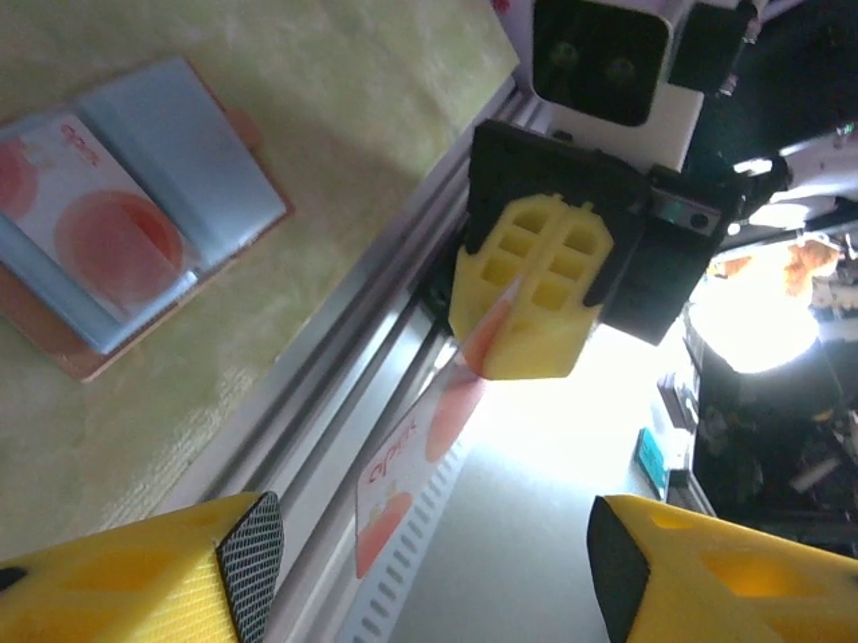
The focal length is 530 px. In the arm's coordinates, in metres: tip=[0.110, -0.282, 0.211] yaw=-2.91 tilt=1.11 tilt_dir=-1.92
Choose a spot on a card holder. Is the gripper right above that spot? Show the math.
Card holder: at (203, 176)
Where the gripper would land: (91, 489)
Offset right in the image ≈ 0.014 m
Offset up in the image ≈ 0.157 m
Image right, in the arm's axes = (cos(yaw), sin(yaw)) = (cos(-2.91), sin(-2.91)) = (-0.973, -0.230)
Image up, in the arm's axes = (-sin(yaw), cos(yaw)) = (0.230, -0.973)
Move = offset right · image right + offset up · image up = 0.014 · (-0.973, -0.230) + 0.157 · (0.230, -0.973) = (0.022, -0.156) m
Goal = tip + move = (0.110, -0.282) + (0.022, -0.156) = (0.132, -0.438) m
Distance to move = √(0.022² + (-0.156)²) = 0.158 m
Lined up (within 0.02 m)? 0.158 ≥ 0.02, so no
